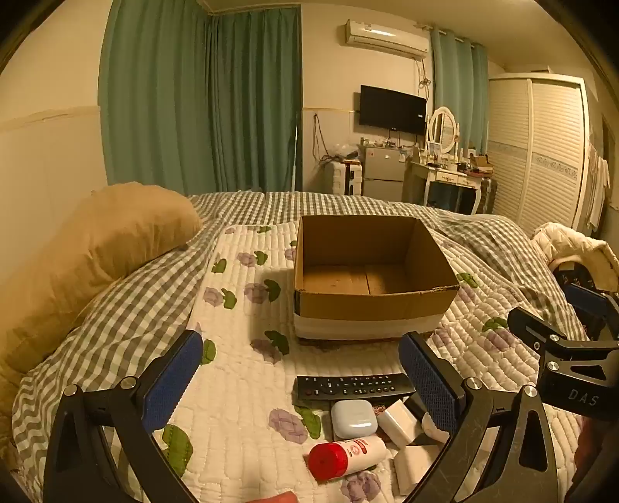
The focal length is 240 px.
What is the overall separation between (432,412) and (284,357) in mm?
249

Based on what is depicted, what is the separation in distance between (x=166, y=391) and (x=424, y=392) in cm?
9.9

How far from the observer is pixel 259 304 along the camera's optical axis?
374mm

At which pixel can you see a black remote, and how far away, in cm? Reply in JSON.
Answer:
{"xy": [354, 386], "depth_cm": 25.5}

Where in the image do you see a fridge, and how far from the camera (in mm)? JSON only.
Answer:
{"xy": [382, 170], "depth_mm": 1928}

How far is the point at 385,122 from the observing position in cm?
195.7

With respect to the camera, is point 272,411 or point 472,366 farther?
point 472,366

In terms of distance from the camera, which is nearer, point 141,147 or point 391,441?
point 391,441

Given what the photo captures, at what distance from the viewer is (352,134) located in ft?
6.819

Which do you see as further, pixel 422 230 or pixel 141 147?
pixel 141 147

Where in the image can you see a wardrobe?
(542, 154)

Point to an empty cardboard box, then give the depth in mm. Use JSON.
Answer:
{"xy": [371, 309], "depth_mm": 269}

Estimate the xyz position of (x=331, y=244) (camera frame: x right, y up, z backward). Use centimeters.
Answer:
(5.7, 3.7, -43.4)

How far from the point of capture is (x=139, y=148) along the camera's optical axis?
1.008 m

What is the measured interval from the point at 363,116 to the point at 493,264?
2171 mm

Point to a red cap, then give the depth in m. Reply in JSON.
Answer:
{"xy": [327, 461], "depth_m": 0.146}

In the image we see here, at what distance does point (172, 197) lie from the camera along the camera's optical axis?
1.085ft

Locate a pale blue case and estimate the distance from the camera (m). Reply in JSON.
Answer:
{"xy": [354, 417], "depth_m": 0.210}

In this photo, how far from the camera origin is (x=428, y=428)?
7.32 inches

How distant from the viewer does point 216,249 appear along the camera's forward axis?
45.5 cm

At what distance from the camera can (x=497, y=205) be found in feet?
6.167

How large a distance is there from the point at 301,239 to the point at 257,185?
2.193 meters

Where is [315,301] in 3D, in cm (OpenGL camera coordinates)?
(1.7, -4.1, -26.6)
